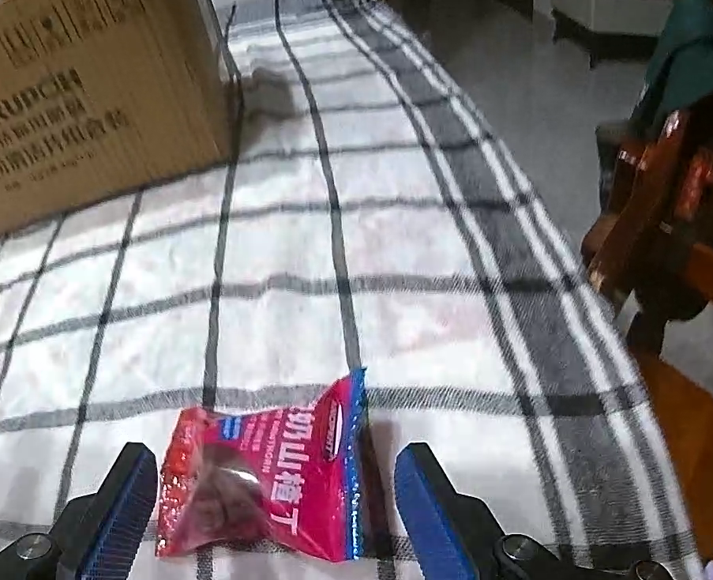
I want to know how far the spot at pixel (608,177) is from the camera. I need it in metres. 0.386 metres
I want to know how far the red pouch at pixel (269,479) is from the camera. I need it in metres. 0.118 metres
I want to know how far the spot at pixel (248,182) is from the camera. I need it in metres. 0.268 metres
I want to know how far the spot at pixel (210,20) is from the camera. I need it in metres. 0.283 metres
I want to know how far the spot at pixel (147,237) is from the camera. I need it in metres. 0.250 metres
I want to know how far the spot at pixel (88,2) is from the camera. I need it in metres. 0.186 metres
